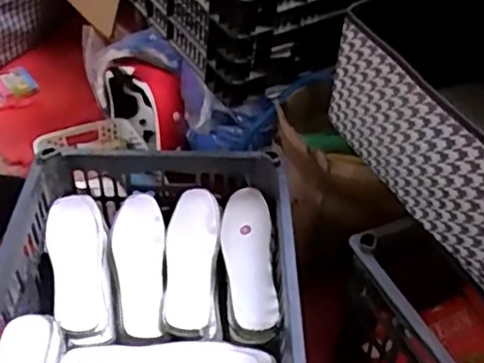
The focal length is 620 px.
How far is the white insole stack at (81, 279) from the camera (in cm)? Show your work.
Endpoints: (73, 195), (85, 346)
Actual size ~ 19.8 cm
Apparent size = sqrt((85 - 73)**2 + (346 - 195)**2) = 151 px
Distance from the camera = focal length * actual size / apparent size = 620 * 19.8 / 151 = 81.3 cm
